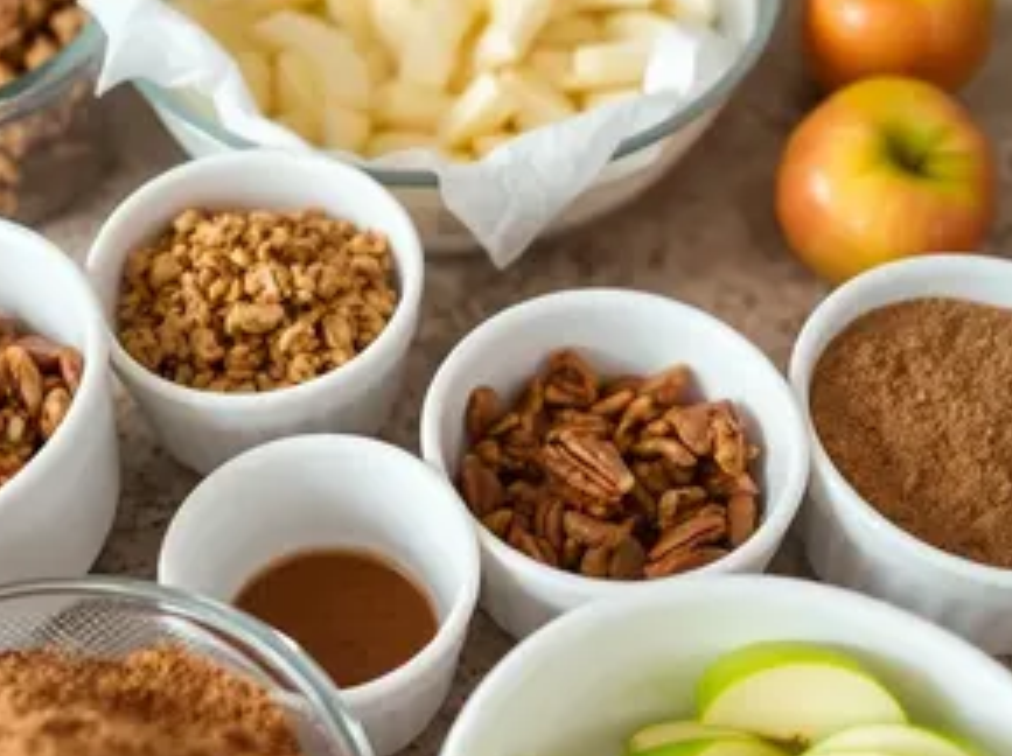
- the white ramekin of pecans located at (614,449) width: 102 millimetres
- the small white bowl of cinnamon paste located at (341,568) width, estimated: 80 millimetres
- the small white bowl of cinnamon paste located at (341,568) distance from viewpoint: 684 millimetres
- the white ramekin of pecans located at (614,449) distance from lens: 683 millimetres
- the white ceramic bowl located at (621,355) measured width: 99 millimetres
